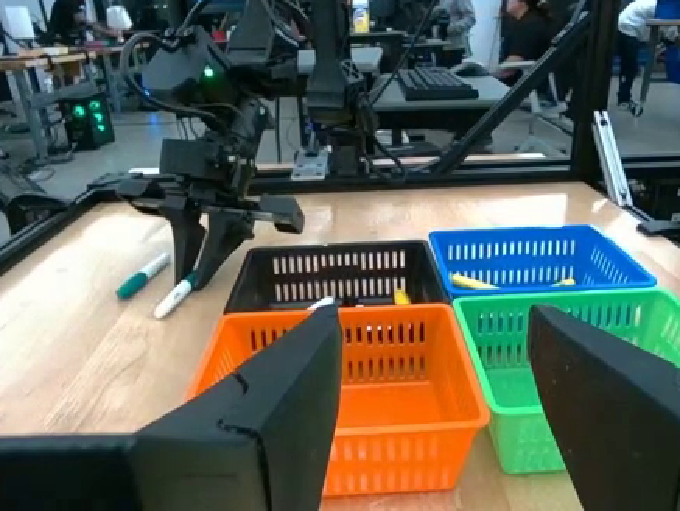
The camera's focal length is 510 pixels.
gripper-frame vertical shift to the orange slotted bin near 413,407: 6 in down
lateral correction for the green marker near 139,279: 10 in to the left
the white marker near 184,287 separation from fingertips: 16 in
